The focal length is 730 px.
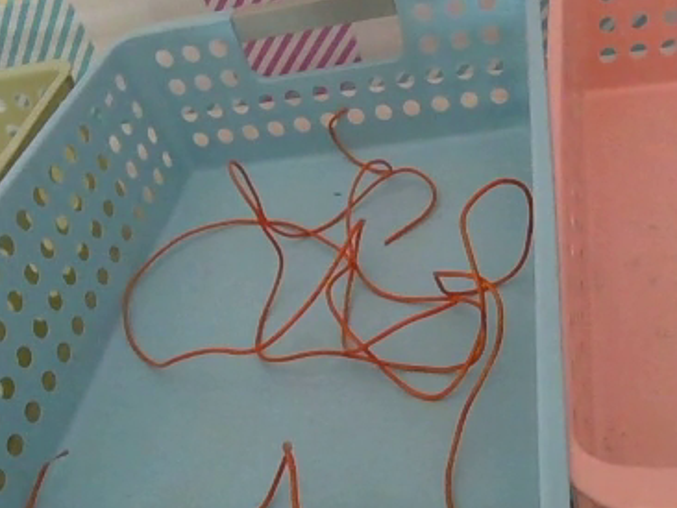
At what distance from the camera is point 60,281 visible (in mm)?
312

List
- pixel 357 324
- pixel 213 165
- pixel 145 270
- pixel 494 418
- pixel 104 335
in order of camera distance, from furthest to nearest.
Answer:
pixel 213 165, pixel 145 270, pixel 104 335, pixel 357 324, pixel 494 418

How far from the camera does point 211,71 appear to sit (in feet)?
1.23

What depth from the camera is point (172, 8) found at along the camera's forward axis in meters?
0.47

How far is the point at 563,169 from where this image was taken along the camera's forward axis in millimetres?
220

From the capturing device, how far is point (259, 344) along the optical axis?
30.3 centimetres

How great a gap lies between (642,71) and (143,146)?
10.09 inches

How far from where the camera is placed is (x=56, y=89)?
356 millimetres

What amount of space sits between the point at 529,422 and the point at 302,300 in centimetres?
11.9

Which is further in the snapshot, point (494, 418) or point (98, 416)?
point (98, 416)

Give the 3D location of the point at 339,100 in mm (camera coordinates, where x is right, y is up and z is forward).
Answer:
(1, 77, 374)

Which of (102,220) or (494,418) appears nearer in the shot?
(494,418)

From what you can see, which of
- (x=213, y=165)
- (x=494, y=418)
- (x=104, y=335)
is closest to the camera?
(x=494, y=418)

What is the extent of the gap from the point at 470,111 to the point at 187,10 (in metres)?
0.21

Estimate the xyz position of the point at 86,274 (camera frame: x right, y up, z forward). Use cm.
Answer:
(-11.0, -0.9, 32.9)

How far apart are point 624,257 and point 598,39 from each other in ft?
0.42

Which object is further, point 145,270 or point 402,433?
point 145,270

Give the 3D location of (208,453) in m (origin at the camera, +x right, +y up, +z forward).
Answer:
(-0.049, -0.075, 0.272)

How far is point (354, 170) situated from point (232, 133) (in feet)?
0.23

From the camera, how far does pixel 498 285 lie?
0.957ft

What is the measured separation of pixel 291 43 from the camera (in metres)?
0.47

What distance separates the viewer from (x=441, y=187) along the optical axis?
1.145 feet

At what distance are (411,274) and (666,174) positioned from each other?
0.405 ft
